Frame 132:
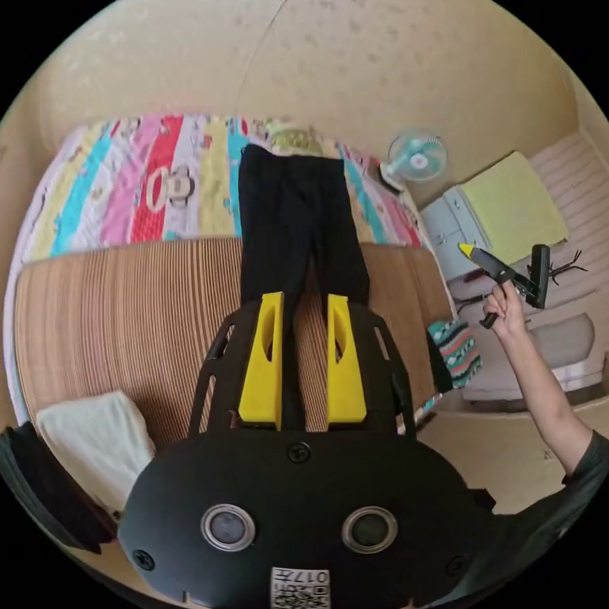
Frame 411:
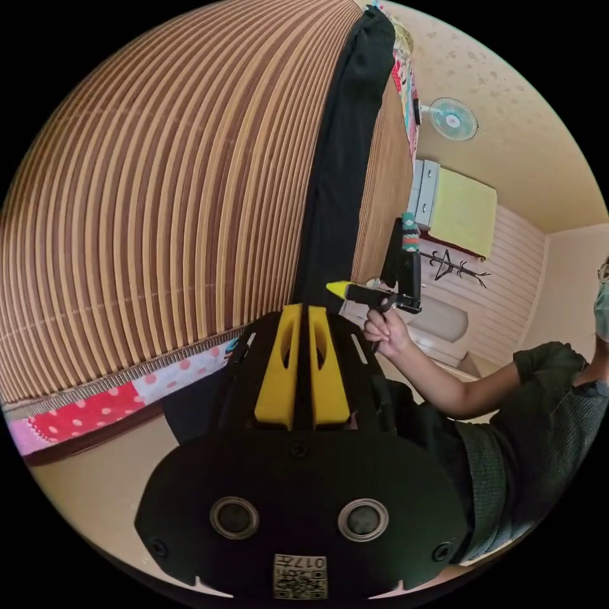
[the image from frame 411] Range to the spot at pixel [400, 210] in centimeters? 82.9
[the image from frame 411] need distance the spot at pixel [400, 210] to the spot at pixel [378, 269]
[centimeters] 38.8
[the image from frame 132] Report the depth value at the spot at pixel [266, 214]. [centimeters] 49.8
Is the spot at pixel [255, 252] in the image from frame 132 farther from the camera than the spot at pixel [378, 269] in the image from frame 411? no
